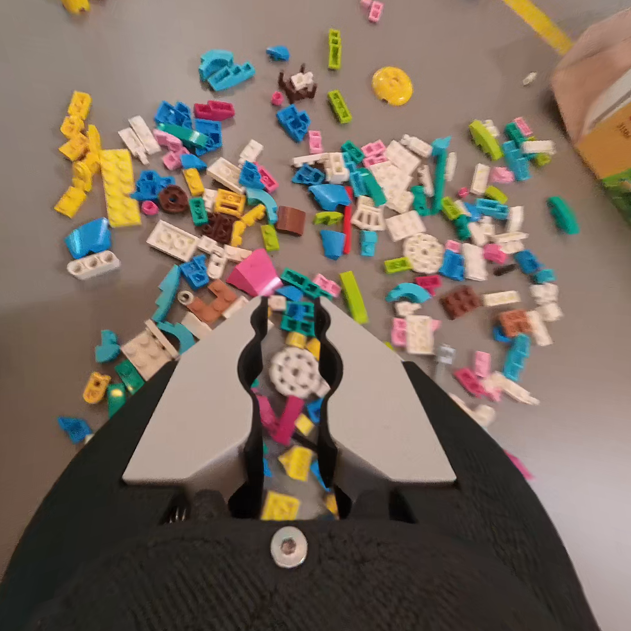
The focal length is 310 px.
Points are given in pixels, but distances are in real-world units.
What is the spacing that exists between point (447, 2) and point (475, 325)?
282 millimetres

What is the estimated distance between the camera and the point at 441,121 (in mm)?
255

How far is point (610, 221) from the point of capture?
273 millimetres

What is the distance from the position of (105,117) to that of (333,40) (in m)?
0.17

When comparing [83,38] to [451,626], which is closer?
[451,626]

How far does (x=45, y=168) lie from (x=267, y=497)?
0.22 metres

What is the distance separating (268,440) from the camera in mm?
167

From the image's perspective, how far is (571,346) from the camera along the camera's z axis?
0.765 ft

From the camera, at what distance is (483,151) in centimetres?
25.8

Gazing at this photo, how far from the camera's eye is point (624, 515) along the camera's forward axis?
0.693ft

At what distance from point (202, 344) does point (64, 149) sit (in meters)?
0.17

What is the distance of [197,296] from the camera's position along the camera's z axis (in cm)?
17.6

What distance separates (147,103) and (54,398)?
0.18m

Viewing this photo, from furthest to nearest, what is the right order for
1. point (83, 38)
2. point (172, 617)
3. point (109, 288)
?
point (83, 38) → point (109, 288) → point (172, 617)

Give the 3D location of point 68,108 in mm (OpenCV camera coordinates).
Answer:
(-149, -124, 183)

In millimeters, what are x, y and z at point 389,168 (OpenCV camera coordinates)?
(48, -99, 222)

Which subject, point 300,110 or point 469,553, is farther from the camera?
point 300,110

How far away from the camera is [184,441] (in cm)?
6.8

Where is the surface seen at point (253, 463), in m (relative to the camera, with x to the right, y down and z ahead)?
(-0.015, 0.035, 0.072)

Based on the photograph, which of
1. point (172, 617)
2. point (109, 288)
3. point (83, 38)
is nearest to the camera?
point (172, 617)

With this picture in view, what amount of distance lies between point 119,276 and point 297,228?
106 mm

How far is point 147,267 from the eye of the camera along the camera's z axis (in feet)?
0.57

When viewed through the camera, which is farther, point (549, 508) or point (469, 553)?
point (549, 508)
